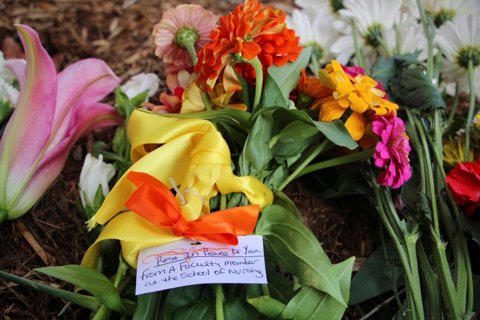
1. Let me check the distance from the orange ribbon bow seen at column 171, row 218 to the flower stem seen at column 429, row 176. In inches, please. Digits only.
7.8
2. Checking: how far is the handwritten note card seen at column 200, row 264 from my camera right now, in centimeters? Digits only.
30.9
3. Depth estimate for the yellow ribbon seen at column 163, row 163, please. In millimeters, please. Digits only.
337
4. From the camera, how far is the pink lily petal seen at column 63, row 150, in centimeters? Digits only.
41.3
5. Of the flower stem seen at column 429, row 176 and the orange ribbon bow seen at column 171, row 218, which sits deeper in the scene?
flower stem
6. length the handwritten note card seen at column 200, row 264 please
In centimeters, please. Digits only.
8.3
